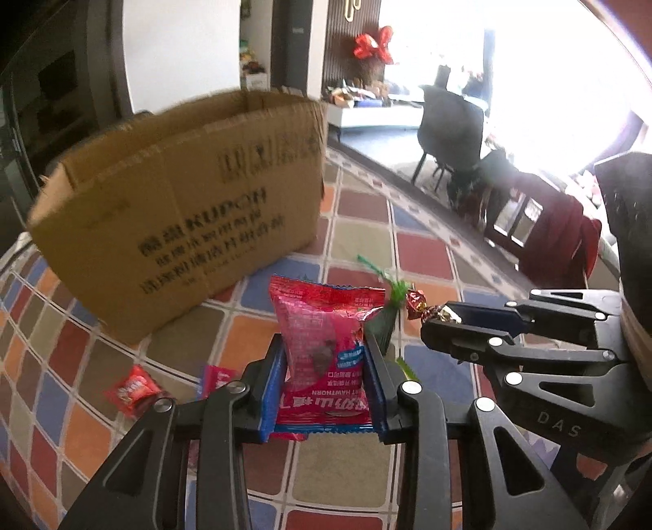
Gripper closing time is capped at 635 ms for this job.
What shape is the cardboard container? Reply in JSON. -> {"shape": "rectangular box"}
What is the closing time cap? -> The gripper closing time is capped at 635 ms.
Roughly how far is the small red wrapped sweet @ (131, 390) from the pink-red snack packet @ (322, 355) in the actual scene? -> ~15.7 cm
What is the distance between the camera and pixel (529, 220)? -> ~96.5 cm
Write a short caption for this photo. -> A black robotic gripper holds a pink-red snack packet above a colourful tiled surface beside a cardboard box.
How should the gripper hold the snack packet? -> Grip it gently so the wrapper doesn't tear and the contents aren't crushed.
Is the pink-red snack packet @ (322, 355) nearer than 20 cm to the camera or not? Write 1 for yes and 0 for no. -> 1
